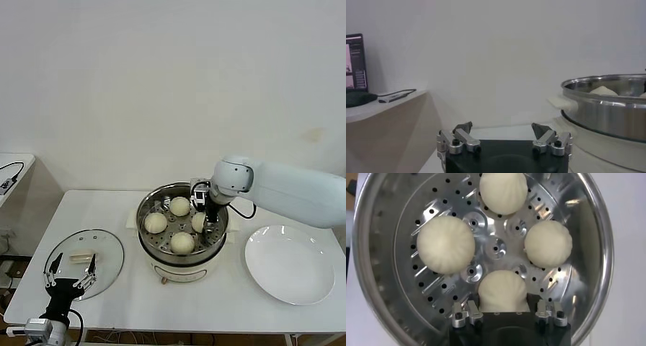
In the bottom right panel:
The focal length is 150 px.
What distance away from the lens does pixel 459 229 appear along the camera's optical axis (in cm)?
19.1

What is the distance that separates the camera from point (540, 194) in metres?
0.262

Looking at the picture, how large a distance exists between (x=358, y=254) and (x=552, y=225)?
0.229 meters

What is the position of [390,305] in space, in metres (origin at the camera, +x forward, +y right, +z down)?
(0.152, -0.106, 0.043)

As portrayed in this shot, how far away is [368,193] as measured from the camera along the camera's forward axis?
0.144 meters

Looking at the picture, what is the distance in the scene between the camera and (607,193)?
1.382ft

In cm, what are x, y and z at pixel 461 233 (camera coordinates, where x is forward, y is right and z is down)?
(19.1, -4.4, -3.5)

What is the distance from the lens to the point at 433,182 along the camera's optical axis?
22.2 centimetres

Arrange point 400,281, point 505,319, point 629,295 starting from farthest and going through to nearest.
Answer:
1. point 629,295
2. point 400,281
3. point 505,319

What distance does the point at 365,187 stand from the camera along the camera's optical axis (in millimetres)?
141

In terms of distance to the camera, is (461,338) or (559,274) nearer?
(461,338)

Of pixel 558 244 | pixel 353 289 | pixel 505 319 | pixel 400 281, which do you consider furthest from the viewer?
pixel 353 289

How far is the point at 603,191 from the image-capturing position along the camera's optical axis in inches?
17.04

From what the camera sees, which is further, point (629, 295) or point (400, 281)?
point (629, 295)

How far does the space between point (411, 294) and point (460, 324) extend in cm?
10.0

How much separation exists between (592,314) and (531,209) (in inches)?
7.11

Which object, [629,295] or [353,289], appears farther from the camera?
[629,295]

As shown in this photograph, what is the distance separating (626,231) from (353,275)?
61.3 centimetres

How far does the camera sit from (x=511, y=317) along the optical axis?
154 mm

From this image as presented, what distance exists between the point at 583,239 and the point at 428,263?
227mm

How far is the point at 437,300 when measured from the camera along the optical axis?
215mm

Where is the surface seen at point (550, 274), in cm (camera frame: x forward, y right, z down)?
(26.4, 9.1, 2.0)

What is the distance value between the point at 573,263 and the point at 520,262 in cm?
9.2
